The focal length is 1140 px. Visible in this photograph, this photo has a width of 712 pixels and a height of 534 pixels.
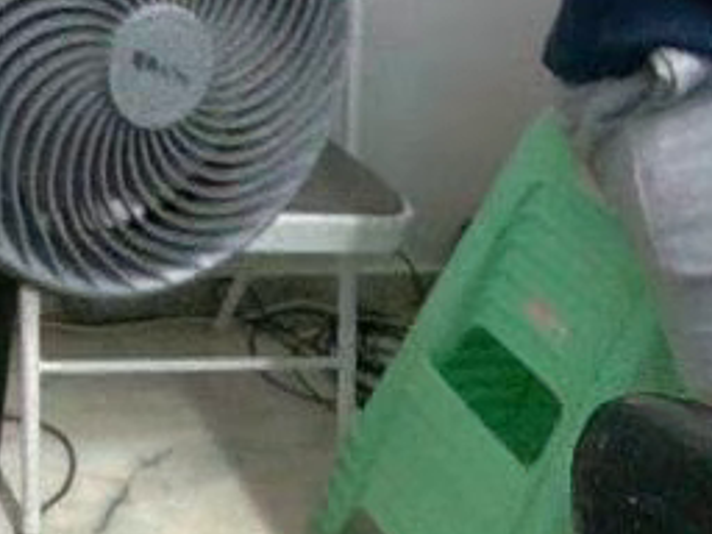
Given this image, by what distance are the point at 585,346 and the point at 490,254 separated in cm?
14.2

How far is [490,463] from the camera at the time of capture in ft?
3.553

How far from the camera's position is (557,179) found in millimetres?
1041

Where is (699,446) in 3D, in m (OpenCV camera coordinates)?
(0.025, 0.014, 0.090)

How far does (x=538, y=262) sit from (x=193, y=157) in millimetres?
528

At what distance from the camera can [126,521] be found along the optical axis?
1187mm

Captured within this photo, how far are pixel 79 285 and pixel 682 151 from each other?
469mm

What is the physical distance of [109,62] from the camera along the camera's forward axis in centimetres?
53.8

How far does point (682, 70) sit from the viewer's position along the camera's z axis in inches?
33.52

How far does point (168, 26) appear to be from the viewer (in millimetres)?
552

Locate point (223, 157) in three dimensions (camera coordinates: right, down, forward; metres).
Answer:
(-0.071, -0.058, 0.604)

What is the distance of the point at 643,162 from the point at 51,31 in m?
0.496

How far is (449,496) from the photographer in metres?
1.121

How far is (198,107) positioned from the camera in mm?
585

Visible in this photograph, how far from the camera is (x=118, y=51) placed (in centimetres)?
53.7

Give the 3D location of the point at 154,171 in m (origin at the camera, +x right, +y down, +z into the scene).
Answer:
(-0.104, -0.049, 0.580)
